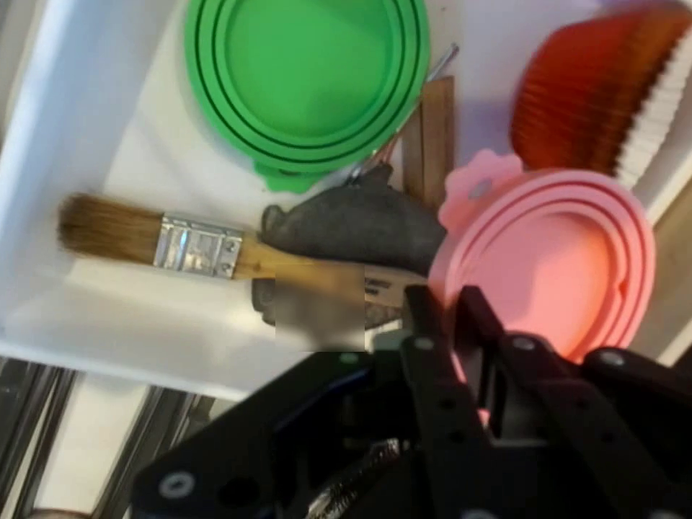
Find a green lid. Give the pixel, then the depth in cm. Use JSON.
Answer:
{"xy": [313, 65], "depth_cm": 19.0}

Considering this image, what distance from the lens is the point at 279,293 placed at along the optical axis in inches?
9.16

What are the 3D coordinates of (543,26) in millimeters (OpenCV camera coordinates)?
(77, -91, 207)

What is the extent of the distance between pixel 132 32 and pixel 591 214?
0.522 ft

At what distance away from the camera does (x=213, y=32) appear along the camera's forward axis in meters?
0.177

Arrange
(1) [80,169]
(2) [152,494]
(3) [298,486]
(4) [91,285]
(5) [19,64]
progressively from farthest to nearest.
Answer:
(4) [91,285]
(1) [80,169]
(5) [19,64]
(3) [298,486]
(2) [152,494]

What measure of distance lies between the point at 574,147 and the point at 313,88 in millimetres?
96

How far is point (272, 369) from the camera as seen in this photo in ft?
0.787

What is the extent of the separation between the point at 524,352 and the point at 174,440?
8.34 inches

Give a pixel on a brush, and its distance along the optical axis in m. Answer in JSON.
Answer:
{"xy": [196, 246], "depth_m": 0.209}

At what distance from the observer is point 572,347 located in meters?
0.188

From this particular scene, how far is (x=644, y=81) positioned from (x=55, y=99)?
18.2 cm

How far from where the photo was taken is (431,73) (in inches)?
8.14

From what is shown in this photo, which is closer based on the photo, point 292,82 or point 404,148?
point 292,82

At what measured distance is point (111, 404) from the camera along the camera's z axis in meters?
0.252

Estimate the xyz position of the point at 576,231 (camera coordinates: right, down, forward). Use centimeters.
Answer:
(7.5, -0.9, 17.3)

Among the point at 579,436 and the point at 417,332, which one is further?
the point at 417,332

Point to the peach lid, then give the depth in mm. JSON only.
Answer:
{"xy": [550, 267], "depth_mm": 175}

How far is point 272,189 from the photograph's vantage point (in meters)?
0.212

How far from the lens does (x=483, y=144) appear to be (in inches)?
8.99
